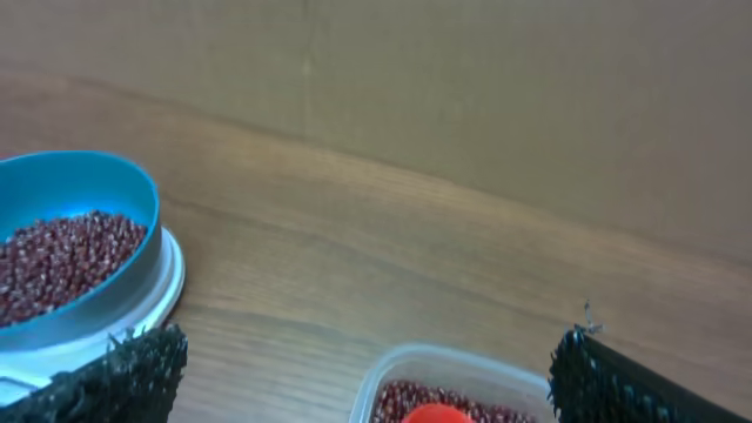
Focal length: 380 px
Estimate how much forward motion is left before the fingertips come level with the bowl at [61, 183]. In millimetres, please. Leave out the unit.
Answer: 239
The bowl at [61, 183], relative to the gripper: left side or right side?
Answer: left
